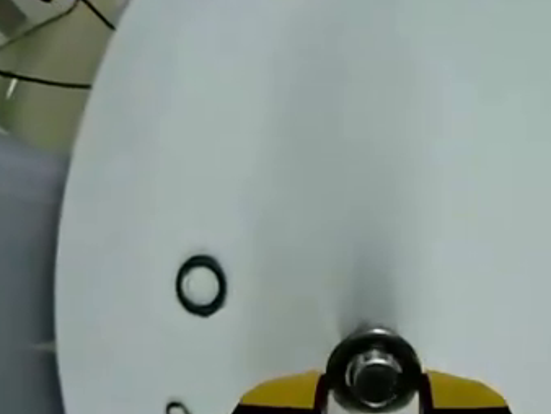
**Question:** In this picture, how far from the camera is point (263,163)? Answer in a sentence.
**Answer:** The camera is separated from point (263,163) by 0.200m.

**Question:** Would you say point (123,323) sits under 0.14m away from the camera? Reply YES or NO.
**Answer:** NO

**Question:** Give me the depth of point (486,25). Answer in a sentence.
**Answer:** Point (486,25) appears at a camera distance of 0.191m.

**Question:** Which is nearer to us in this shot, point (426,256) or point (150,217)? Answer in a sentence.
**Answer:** Comparing point (426,256) with point (150,217), the nearer to the camera is point (426,256).

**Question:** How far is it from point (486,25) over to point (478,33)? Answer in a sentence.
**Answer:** Taking depth into account, point (486,25) and point (478,33) are 0.013m apart.

